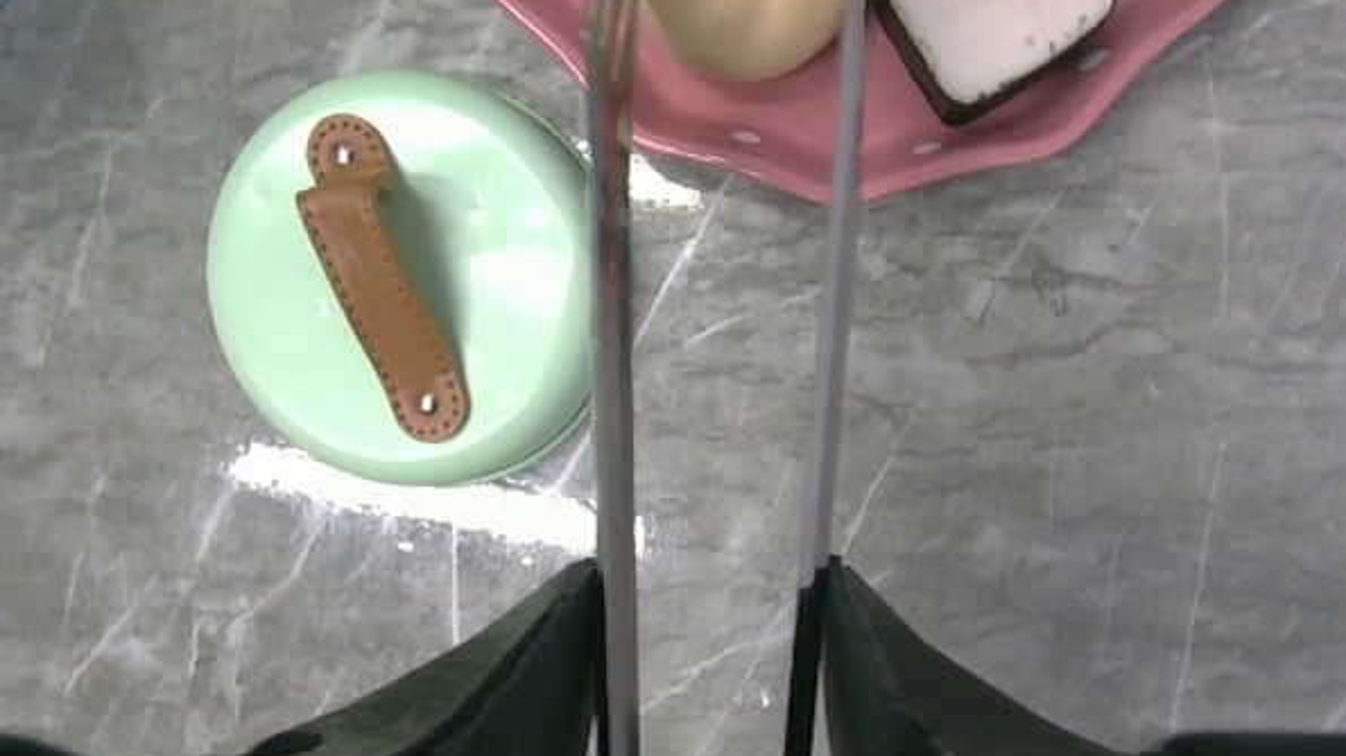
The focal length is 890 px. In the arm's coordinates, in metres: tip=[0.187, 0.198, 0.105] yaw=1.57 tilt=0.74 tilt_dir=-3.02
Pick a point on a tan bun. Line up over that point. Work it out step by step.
Tan bun: pixel (740, 5)
Spot straight below the gripper: (766, 491)
Offset right in the picture ~ -0.002 m
Offset up in the picture ~ 0.112 m
Picture right, in the arm's axes = (cos(yaw), sin(yaw)) = (cos(1.57), sin(1.57)) = (0.001, 1.000)
Picture up, in the arm's axes = (-sin(yaw), cos(yaw)) = (-1.000, 0.001)
Move = offset right * picture right + offset up * picture up = -0.002 * (0.001, 1.000) + 0.112 * (-1.000, 0.001) = (-0.112, -0.002) m
New position = tip + move = (0.187, 0.198) + (-0.112, -0.002) = (0.075, 0.196) m
Distance to move = sqrt((-0.112)**2 + (-0.002)**2) = 0.112 m
Lined up before moving (within 0.02 m)? 0.112 >= 0.02, so no
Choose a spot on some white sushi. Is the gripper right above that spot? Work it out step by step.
White sushi: pixel (982, 14)
Spot straight below the gripper: (766, 491)
Offset right in the picture ~ 0.050 m
Offset up in the picture ~ 0.111 m
Picture right, in the arm's axes = (cos(yaw), sin(yaw)) = (cos(1.57), sin(1.57)) = (0.001, 1.000)
Picture up, in the arm's axes = (-sin(yaw), cos(yaw)) = (-1.000, 0.001)
Move = offset right * picture right + offset up * picture up = 0.050 * (0.001, 1.000) + 0.111 * (-1.000, 0.001) = (-0.111, 0.050) m
New position = tip + move = (0.187, 0.198) + (-0.111, 0.050) = (0.076, 0.248) m
Distance to move = sqrt((-0.111)**2 + 0.050**2) = 0.122 m
Lined up (within 0.02 m)? 0.122 >= 0.02, so no
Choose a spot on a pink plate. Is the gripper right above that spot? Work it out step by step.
Pink plate: pixel (756, 130)
Spot straight below the gripper: (766, 491)
Offset right in the picture ~ -0.001 m
Offset up in the picture ~ 0.093 m
Picture right, in the arm's axes = (cos(yaw), sin(yaw)) = (cos(1.57), sin(1.57)) = (0.001, 1.000)
Picture up, in the arm's axes = (-sin(yaw), cos(yaw)) = (-1.000, 0.001)
Move = offset right * picture right + offset up * picture up = -0.001 * (0.001, 1.000) + 0.093 * (-1.000, 0.001) = (-0.093, -0.001) m
New position = tip + move = (0.187, 0.198) + (-0.093, -0.001) = (0.094, 0.197) m
Distance to move = sqrt((-0.093)**2 + (-0.001)**2) = 0.093 m
Lined up (within 0.02 m)? 0.093 >= 0.02, so no
